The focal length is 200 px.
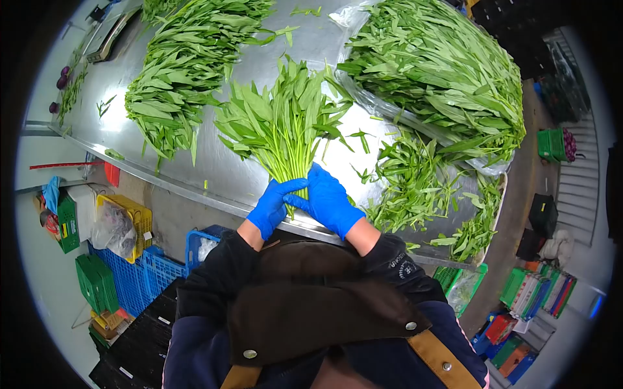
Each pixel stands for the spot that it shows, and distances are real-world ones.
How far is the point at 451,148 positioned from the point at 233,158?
21.89 inches

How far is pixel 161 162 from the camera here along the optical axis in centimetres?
47.0

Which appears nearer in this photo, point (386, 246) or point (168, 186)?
point (386, 246)

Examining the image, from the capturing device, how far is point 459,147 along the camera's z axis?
398mm

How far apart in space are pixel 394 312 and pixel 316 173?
0.968 ft

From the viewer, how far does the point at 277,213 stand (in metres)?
0.38

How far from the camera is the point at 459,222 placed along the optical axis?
1.814ft

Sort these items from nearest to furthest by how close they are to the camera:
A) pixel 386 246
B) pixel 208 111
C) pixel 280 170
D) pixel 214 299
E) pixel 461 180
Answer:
pixel 214 299
pixel 386 246
pixel 280 170
pixel 208 111
pixel 461 180

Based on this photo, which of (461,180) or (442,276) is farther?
(442,276)

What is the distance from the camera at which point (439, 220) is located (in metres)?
0.54

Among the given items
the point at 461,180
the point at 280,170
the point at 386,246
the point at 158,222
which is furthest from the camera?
the point at 158,222

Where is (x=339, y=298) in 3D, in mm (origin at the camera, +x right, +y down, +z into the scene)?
(27, 131, 225)

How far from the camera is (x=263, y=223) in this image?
360 millimetres

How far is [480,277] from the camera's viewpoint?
1208mm

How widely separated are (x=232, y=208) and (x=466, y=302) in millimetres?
1957

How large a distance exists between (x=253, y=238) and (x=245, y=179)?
0.598 ft

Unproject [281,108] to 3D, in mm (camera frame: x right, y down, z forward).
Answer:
(-79, -186, 401)

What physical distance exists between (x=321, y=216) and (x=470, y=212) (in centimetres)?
57.3

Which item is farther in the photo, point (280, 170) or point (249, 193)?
point (249, 193)

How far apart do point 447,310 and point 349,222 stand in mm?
233

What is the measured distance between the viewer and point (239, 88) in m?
0.45

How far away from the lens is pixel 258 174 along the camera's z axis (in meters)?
0.49

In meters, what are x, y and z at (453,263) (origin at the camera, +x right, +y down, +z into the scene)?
(0.451, 0.234, 0.525)
